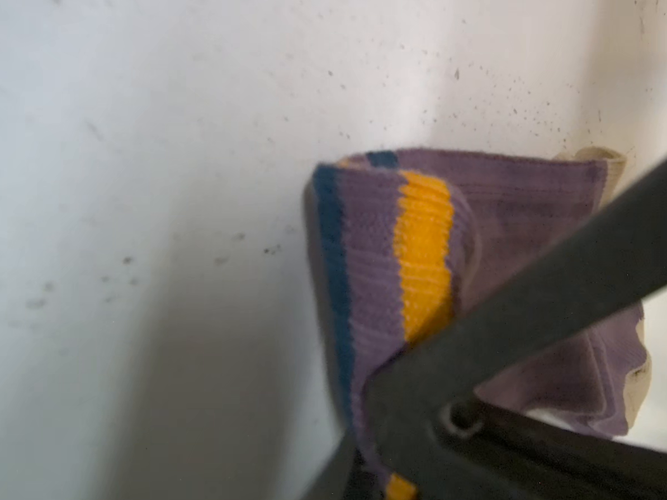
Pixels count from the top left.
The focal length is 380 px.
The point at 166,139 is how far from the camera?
69 mm
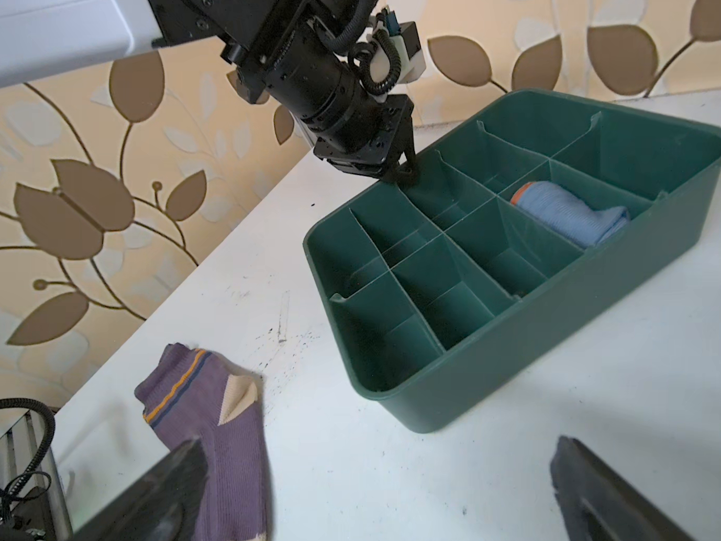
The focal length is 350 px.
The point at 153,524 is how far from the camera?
81 mm
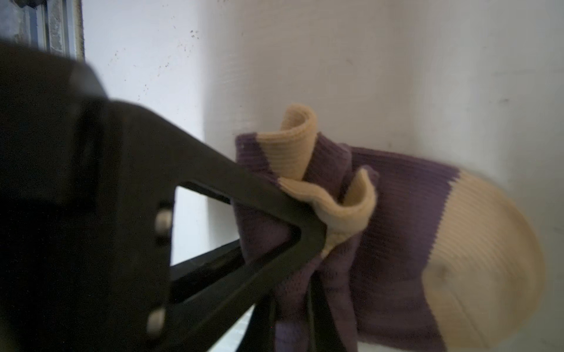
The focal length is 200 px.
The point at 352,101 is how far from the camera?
104 mm
